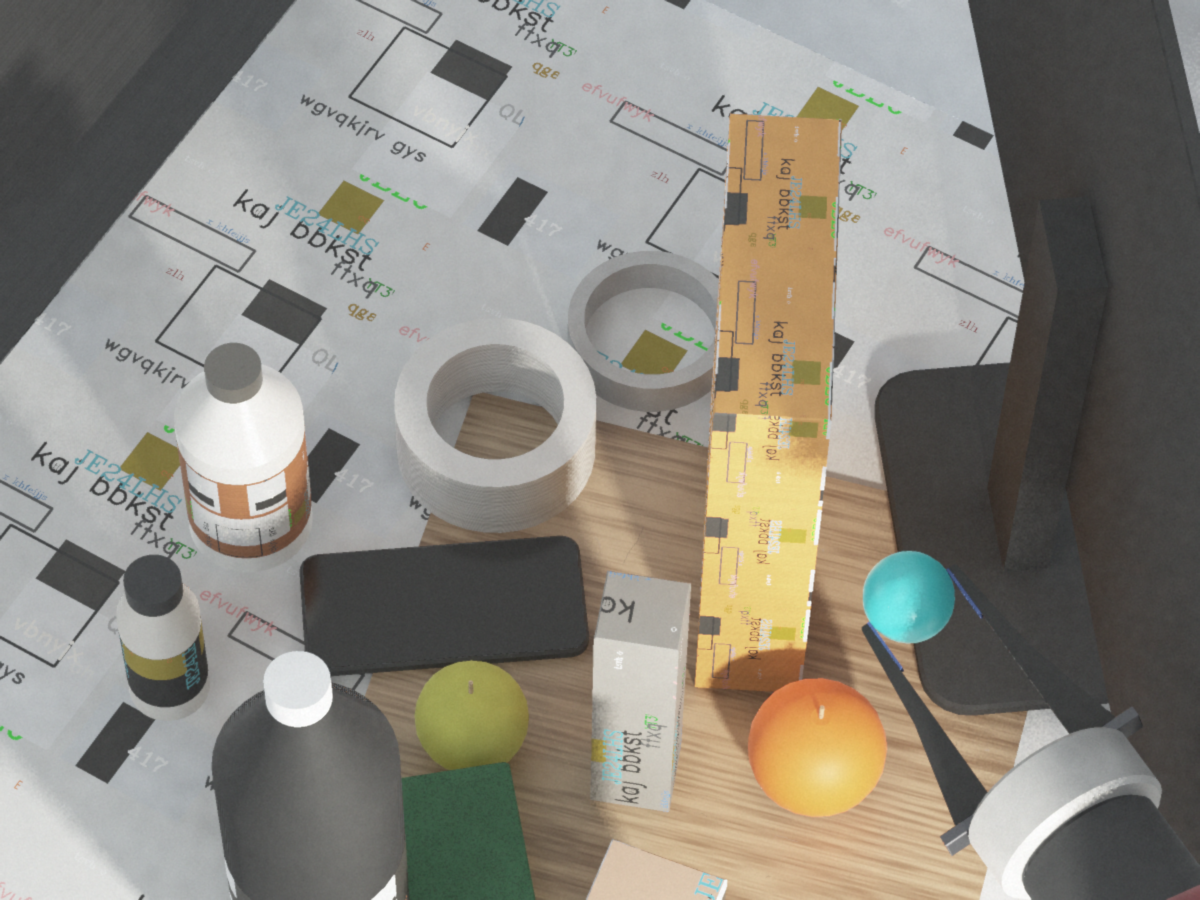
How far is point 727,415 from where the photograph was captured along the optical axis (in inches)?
74.85

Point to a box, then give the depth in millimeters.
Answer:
(769, 400), 1905 millimeters

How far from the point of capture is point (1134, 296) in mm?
1880

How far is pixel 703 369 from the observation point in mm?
2215

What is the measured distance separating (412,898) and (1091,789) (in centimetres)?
43.4

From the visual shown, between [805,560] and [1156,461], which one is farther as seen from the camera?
[805,560]

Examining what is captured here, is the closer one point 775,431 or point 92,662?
point 775,431

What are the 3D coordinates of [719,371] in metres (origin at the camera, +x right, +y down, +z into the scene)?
(0.058, -0.038, 1.914)

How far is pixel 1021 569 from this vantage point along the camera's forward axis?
216.0cm

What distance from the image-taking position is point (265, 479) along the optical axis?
6.869ft

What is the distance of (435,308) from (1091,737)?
0.64 m

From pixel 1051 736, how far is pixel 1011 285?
0.968 feet

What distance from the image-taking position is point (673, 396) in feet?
7.28

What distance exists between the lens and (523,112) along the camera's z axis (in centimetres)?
234.1

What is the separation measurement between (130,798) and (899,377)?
0.49 m

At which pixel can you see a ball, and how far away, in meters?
[908,597], 1.810 meters

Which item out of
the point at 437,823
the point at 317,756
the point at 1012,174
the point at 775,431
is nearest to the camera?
the point at 317,756

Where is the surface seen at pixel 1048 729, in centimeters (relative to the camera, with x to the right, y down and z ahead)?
(24.1, 15.0, 212.2)

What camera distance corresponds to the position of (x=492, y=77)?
2.35m
